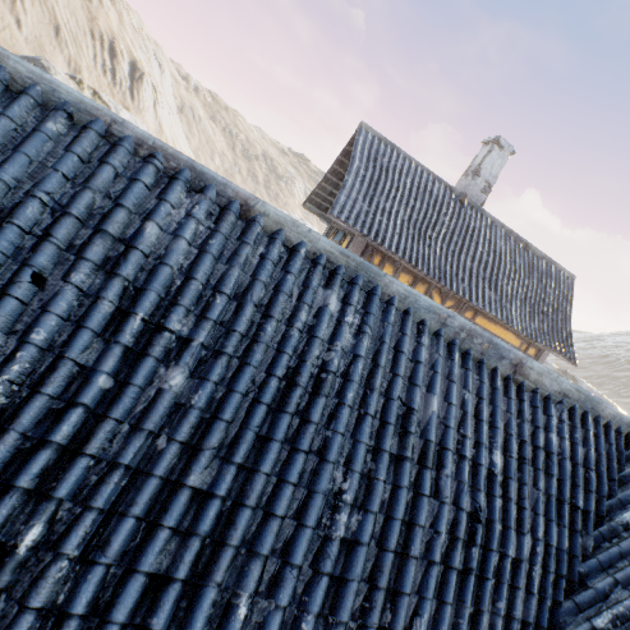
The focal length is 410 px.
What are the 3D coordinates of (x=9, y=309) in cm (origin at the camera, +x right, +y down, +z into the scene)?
(-158, -3, 227)

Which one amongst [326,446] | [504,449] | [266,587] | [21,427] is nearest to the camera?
[21,427]

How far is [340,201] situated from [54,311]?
9.31 meters

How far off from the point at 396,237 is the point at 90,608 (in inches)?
421

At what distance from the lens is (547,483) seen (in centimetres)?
360

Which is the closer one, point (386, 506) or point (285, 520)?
point (285, 520)

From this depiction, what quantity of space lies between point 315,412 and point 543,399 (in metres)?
2.59

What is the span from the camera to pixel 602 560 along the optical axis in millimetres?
3444

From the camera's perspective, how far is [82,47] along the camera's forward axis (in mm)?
52199

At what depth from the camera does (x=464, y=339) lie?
366cm

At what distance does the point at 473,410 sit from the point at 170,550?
2520 millimetres

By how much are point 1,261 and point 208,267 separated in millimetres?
1075

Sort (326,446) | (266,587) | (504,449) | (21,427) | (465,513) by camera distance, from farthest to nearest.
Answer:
(504,449), (465,513), (326,446), (266,587), (21,427)

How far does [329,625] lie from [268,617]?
410mm

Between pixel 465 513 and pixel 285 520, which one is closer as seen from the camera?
pixel 285 520

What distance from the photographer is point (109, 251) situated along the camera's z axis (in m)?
2.59

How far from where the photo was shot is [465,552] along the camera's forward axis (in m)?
3.05

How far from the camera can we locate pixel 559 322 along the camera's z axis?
1394 centimetres

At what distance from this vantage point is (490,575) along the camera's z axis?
3.04 meters

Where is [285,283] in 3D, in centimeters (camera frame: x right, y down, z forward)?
(-20, -24, 300)

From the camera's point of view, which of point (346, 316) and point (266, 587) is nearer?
point (266, 587)

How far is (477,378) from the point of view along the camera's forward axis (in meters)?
3.65

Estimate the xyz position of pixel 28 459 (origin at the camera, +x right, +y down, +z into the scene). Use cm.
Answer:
(-139, 71, 215)
